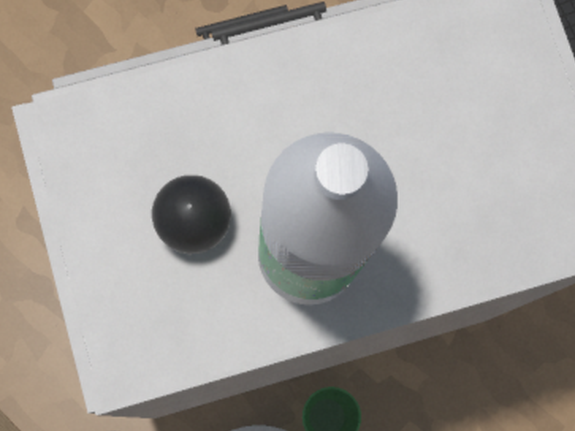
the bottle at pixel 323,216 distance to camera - 63.1 centimetres
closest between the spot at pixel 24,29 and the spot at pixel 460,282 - the spot at pixel 460,282
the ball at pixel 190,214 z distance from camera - 83.9 centimetres
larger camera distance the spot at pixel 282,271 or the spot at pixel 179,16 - the spot at pixel 179,16
